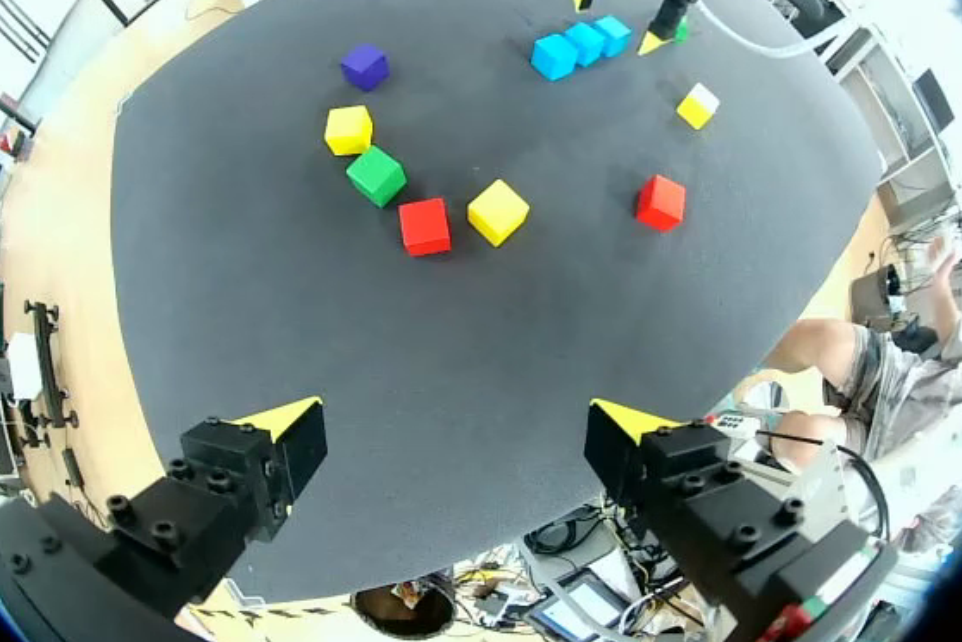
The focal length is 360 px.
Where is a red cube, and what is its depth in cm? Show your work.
Location: (424, 225)
Edges: (403, 231), (447, 223)
Size in pixels = sqrt((447 - 403)**2 + (231 - 223)**2) = 45 px
Physical size ~ 3.0 cm
Depth = focal length * physical size / size in pixels = 360 * 3.0 / 45 = 24.0 cm
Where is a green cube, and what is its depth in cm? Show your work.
Location: (374, 173)
Edges: (361, 191), (393, 159)
Size in pixels = sqrt((393 - 361)**2 + (191 - 159)**2) = 45 px
Physical size ~ 3.2 cm
Depth = focal length * physical size / size in pixels = 360 * 3.2 / 45 = 25.6 cm
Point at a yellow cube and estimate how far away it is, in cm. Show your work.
Location: (497, 211)
Edges: (478, 230), (515, 193)
Size in pixels = sqrt((515 - 478)**2 + (230 - 193)**2) = 52 px
Physical size ~ 3.6 cm
Depth = focal length * physical size / size in pixels = 360 * 3.6 / 52 = 24.9 cm
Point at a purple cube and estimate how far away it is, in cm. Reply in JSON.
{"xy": [366, 64], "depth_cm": 27.6}
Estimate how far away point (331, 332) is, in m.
0.26
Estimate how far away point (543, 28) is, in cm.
31.8
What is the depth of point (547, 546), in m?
0.62
